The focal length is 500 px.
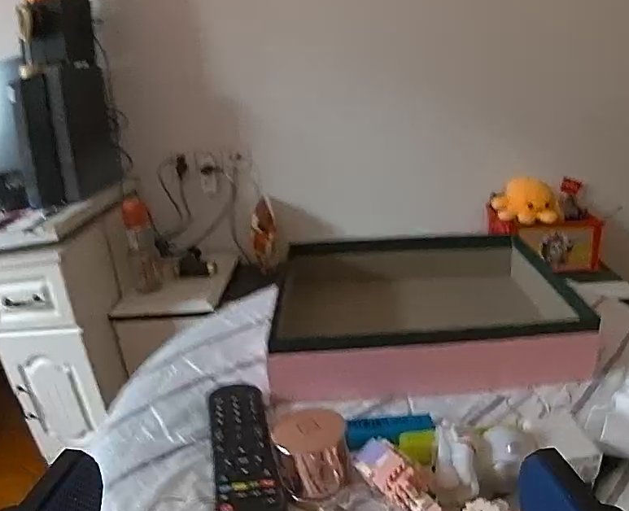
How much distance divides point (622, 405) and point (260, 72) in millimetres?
1336

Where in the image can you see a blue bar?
(388,428)

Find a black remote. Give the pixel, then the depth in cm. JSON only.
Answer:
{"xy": [243, 458], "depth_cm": 30.9}

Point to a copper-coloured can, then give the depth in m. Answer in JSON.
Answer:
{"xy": [312, 454], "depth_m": 0.270}

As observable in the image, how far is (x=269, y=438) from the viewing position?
1.084 ft

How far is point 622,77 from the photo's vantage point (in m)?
1.354

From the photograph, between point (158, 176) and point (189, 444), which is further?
point (158, 176)

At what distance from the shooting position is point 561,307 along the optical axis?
0.438m

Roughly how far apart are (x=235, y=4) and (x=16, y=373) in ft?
3.923

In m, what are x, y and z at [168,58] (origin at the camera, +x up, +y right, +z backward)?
(0.599, -0.431, -1.387)

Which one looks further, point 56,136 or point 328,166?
point 328,166

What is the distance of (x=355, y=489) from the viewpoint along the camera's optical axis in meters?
0.290

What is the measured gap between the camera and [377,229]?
60.78 inches

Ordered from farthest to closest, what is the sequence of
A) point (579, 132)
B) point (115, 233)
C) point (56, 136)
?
point (579, 132) > point (115, 233) > point (56, 136)

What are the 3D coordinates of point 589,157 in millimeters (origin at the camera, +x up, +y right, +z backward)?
(339, 893, -1444)

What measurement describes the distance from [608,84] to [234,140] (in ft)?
3.971

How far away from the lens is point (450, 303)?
0.527 m

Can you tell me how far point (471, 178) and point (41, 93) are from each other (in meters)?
1.242

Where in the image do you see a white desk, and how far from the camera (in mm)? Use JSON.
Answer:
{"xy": [26, 260], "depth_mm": 1016}

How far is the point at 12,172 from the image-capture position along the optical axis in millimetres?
1359

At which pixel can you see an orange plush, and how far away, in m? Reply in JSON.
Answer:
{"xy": [535, 203], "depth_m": 1.304}

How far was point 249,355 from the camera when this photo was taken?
0.460 meters
